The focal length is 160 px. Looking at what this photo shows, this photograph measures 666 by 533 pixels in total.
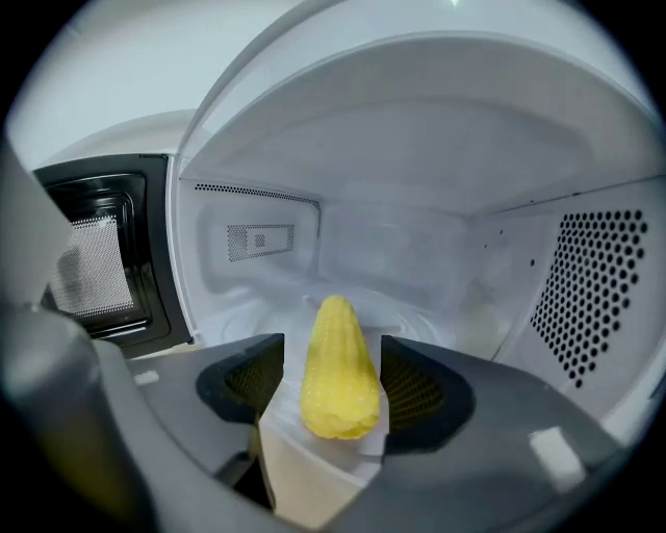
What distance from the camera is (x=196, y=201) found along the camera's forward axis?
13.5cm

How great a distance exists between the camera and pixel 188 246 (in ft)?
0.469

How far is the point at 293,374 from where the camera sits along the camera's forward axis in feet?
0.423

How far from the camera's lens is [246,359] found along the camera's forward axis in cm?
5.7

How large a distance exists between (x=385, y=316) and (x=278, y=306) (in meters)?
0.171

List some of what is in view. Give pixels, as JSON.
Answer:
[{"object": "corn", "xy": [338, 375]}]

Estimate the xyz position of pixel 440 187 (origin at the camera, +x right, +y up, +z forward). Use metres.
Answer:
(0.164, 0.113, 0.202)

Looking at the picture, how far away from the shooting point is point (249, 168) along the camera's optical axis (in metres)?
0.157

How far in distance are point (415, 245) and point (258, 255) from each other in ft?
0.905

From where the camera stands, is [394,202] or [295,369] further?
[394,202]

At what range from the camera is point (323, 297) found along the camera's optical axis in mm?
277

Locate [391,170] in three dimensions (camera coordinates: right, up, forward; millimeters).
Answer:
(87, 137, 209)

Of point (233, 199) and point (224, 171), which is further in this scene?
point (233, 199)

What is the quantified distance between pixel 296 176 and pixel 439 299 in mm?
308

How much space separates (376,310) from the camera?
0.823ft

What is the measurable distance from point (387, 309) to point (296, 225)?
0.782 feet

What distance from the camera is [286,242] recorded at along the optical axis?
0.313 meters

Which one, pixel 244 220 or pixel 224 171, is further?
pixel 244 220
